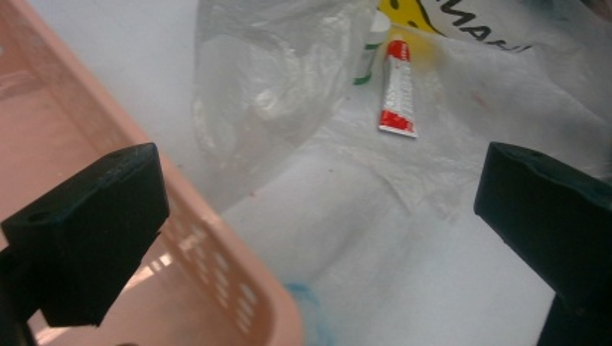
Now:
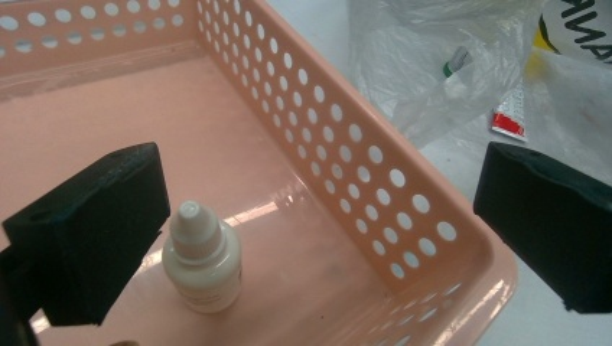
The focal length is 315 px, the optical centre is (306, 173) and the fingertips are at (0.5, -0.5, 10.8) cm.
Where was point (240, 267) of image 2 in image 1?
out of view
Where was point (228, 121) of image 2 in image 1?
[65, 165]
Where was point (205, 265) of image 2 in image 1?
out of view
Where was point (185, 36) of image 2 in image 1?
[14, 67]
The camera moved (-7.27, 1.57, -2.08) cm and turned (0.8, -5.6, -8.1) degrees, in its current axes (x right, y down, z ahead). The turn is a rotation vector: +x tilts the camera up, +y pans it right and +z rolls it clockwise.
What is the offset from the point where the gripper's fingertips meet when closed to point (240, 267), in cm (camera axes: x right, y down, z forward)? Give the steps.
Match in image 1: out of view, so can't triangulate
Depth ~ 13.2 cm
Right of the camera = (x - centre x) * depth / focal length = (240 - 306) * 13.2 / 315 = -2.8 cm
Down from the camera = (y - centre y) * depth / focal length = (267 - 173) * 13.2 / 315 = 3.9 cm
Offset = (right, down, depth) - fingertips = (-2.8, 3.9, 13.2) - (0.5, -0.5, 10.8) = (-3.3, 4.4, 2.4) cm
Between the fingers? no
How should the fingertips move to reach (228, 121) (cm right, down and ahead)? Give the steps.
Match in image 1: (65, 165)
Lens distortion: small
Corrected for the turn = (65, 165) rotated by (-0.8, 5.6, 8.1) degrees = (114, 140)
Disparity in x = 114 - 228 = -114 px
Pixels from centre = 114 - 306 = -192 px
Depth = (focal length * move right - pixels from centre * move ahead) / disparity = (315 * (-7.27) - (-192) * (-2.08)) / (-114) = (-2290.05 - 399.36) / (-114) = -2689.41 / (-114) = 23.6 cm
Right of the camera = (x - centre x) * depth / focal length = (228 - 306) * 23.6 / 315 = -5.8 cm
Down from the camera = (y - centre y) * depth / focal length = (121 - 173) * 23.6 / 315 = -3.9 cm
Offset = (right, down, depth) - fingertips = (-5.8, -3.9, 23.6) - (0.5, -0.5, 10.8) = (-6.3, -3.4, 12.8) cm
Between the fingers? no
